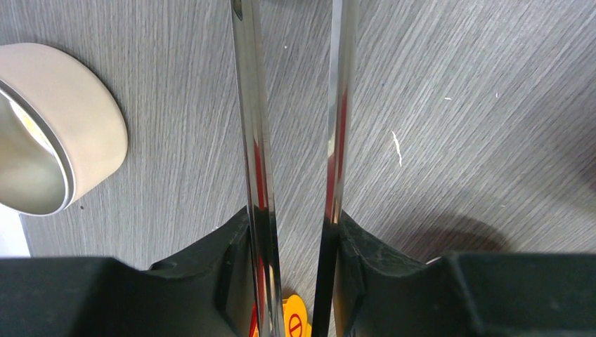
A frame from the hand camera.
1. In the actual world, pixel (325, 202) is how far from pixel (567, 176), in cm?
Measured point to point, pixel (325, 202) and pixel (567, 176) are 15.2 cm apart.
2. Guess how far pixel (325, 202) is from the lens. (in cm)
The z-distance from the camera to pixel (325, 202) is 23.5 cm.
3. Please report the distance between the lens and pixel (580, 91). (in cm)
Seen from the camera, pixel (580, 91) lies at a depth of 15.6 cm.
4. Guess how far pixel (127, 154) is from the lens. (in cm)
Pixel (127, 154) lies at roughly 26.2 cm from the camera.
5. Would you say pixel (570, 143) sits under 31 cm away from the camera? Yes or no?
yes
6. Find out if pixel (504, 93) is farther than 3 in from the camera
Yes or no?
yes
